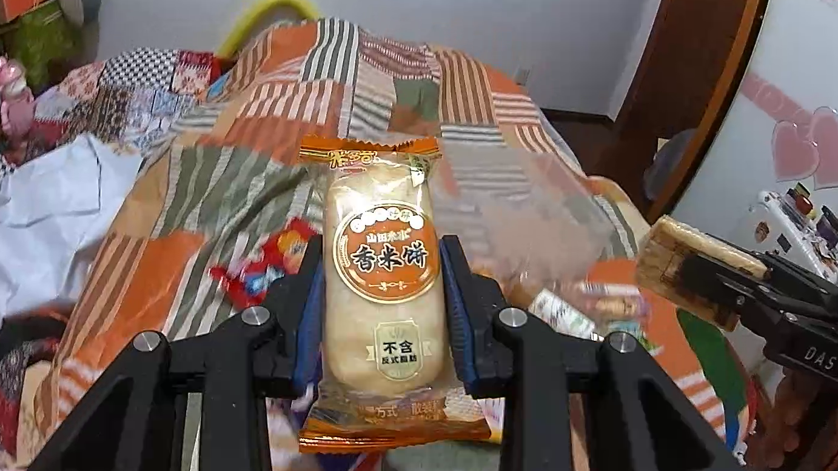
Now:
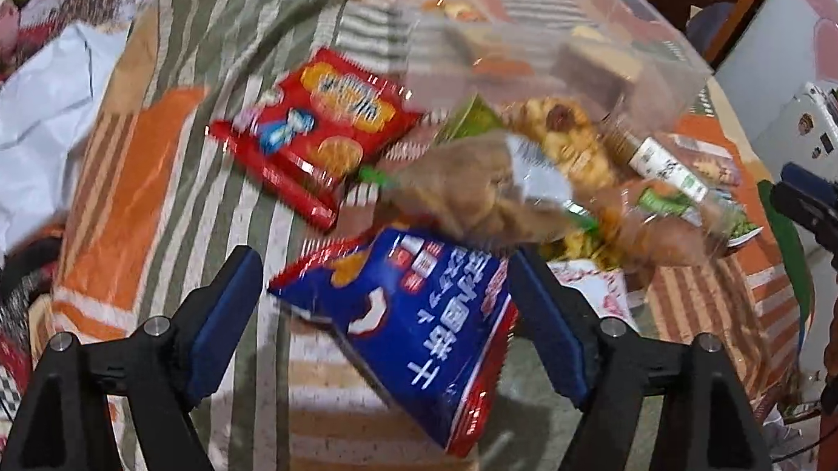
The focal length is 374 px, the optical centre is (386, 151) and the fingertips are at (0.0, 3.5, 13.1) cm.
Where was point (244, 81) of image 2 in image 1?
[234, 236]
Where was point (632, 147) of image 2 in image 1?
[529, 298]
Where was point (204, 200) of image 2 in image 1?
[200, 319]
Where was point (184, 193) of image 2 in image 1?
[184, 311]
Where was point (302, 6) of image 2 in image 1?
[283, 181]
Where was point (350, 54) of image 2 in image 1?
[316, 224]
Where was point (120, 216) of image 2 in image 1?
[130, 317]
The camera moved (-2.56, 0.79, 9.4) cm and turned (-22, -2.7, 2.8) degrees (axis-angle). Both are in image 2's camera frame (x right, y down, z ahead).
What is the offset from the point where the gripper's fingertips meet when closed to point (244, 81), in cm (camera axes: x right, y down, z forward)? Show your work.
Match in image 1: (234, 236)
Lens distortion: too large to triangulate
Depth by eye ≈ 26.7 cm
Right of the camera ≈ -10.9 cm
Down from the camera ≈ -5.3 cm
Offset = (right, down, depth) − fingertips = (-10.9, -5.3, 26.7) − (0.0, 3.5, 13.1) = (-10.9, -8.8, 13.6) cm
Between the fingers? no
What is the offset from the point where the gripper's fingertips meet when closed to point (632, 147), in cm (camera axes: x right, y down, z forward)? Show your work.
Match in image 1: (529, 298)
Lens distortion: too large to triangulate
Depth by eye ≈ 21.5 cm
Right of the camera ≈ 16.8 cm
Down from the camera ≈ -0.3 cm
Offset = (right, down, depth) − fingertips = (16.8, -0.3, 21.5) − (0.0, 3.5, 13.1) = (16.8, -3.8, 8.4) cm
Between the fingers? no
